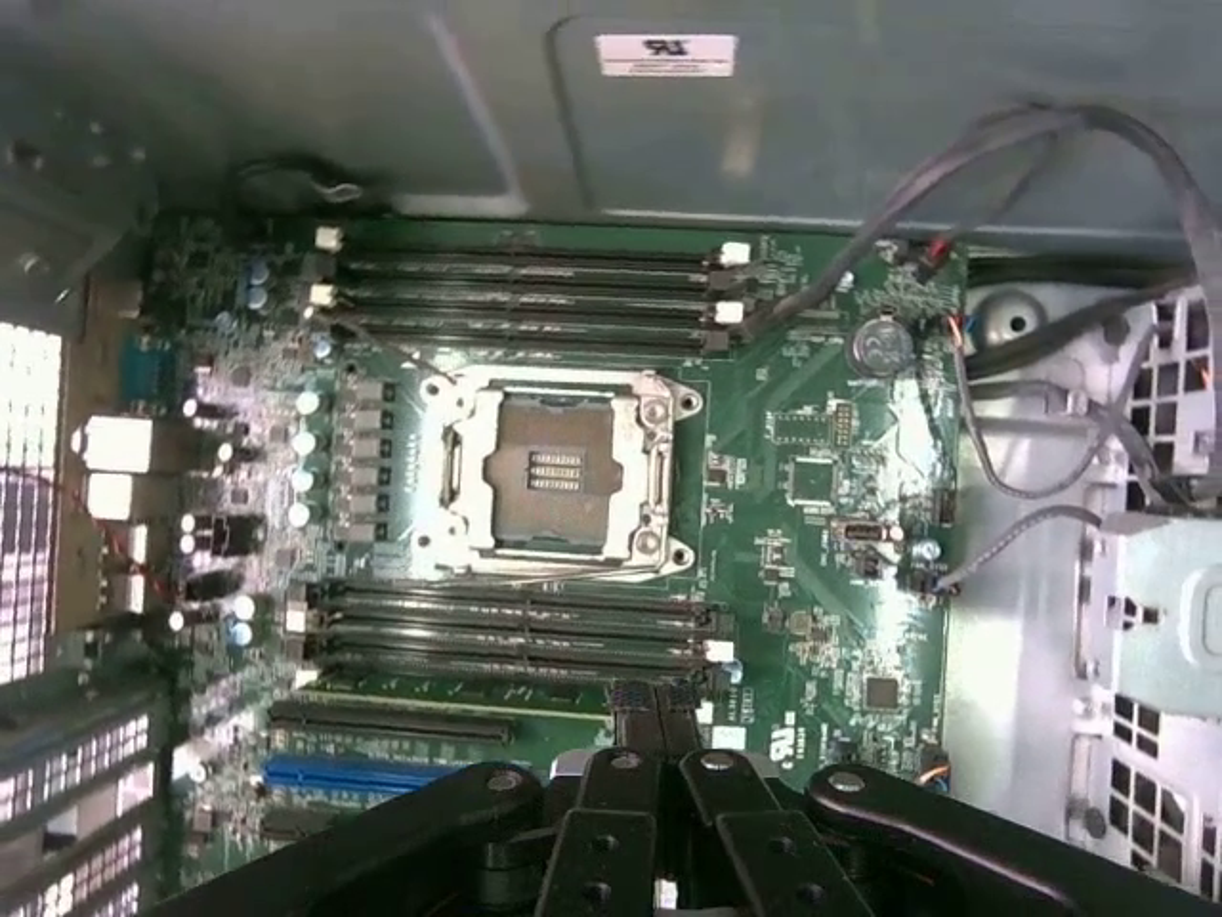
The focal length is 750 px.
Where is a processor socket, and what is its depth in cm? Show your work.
Location: (545, 459)
Edge pixels: (420, 470), (669, 476)
Size in pixels = √((669 − 420)² + (476 − 470)²) = 249 px
Actual size ≈ 9.2 cm
Depth = focal length × actual size / size in pixels = 750 × 9.2 / 249 = 27.7 cm
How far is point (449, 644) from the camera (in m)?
0.275
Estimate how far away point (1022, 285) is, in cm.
28.5
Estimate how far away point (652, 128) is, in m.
0.207
